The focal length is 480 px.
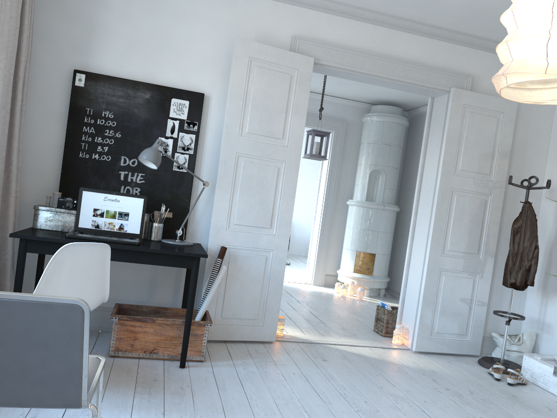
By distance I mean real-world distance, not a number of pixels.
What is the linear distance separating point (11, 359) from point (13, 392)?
0.11m

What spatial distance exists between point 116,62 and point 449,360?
144 inches

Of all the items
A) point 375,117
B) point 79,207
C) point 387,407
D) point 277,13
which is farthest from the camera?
point 375,117

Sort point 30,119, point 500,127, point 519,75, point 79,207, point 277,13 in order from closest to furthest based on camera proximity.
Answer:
point 519,75 < point 79,207 < point 30,119 < point 277,13 < point 500,127

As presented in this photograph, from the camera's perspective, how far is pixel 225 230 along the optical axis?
12.2 feet

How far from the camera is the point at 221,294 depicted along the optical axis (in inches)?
148

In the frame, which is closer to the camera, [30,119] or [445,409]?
[445,409]

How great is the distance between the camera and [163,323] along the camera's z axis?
3.22 meters

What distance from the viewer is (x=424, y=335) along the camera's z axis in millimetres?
4263

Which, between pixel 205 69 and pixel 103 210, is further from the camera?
pixel 205 69

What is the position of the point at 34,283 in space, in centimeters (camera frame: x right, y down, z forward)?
(-181, 49, 358)

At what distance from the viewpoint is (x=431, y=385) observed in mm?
3467

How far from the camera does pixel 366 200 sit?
22.7 feet

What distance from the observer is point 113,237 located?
10.4ft

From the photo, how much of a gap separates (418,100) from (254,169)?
3.80m

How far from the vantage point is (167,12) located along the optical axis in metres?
3.68

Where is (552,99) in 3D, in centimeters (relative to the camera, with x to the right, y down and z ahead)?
(91, -39, 160)

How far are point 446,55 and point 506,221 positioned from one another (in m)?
1.61

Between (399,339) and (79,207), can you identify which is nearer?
(79,207)

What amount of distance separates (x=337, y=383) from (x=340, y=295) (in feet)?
11.1

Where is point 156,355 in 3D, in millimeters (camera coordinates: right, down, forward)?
(-815, 920, 3220)

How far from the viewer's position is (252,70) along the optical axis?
3713mm

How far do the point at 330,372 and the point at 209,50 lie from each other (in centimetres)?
259
